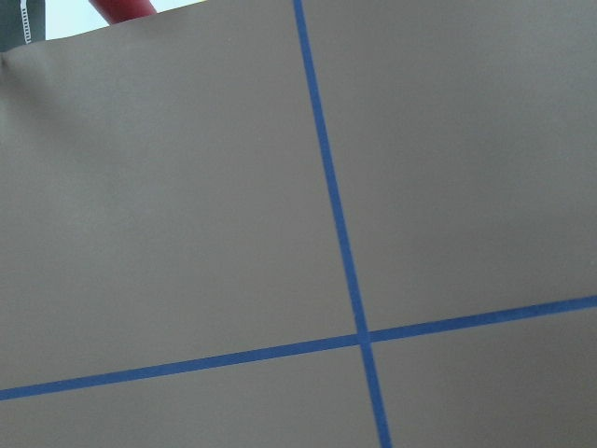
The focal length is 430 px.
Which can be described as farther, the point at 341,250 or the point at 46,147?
the point at 46,147

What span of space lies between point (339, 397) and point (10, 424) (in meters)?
0.327

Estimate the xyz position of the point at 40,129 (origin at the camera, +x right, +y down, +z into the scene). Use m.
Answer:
(-0.292, -0.109, 0.488)

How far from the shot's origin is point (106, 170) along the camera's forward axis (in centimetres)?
46.5

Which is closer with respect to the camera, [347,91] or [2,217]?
[347,91]

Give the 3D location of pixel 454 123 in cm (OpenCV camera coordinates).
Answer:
(15.1, -9.9, 41.8)

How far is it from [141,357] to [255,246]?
153mm

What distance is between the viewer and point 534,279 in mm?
379

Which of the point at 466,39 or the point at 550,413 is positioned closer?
the point at 550,413

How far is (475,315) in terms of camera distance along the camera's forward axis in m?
0.381

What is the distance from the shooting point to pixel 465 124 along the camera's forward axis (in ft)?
1.366

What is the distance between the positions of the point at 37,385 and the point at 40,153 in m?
0.247

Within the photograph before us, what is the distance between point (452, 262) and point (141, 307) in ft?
0.990

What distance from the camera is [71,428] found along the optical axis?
415 millimetres

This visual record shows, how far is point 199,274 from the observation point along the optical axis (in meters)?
0.427

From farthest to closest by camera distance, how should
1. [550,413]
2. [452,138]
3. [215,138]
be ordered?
[215,138]
[452,138]
[550,413]

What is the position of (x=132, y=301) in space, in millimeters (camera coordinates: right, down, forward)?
(-165, 76, 432)

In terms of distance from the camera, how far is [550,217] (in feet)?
1.271

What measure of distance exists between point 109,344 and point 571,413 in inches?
16.47

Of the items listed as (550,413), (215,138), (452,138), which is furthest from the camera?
(215,138)

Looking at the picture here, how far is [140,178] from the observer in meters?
0.458

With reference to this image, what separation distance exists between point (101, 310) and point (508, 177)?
0.415 metres

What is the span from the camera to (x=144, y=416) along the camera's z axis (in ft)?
1.335
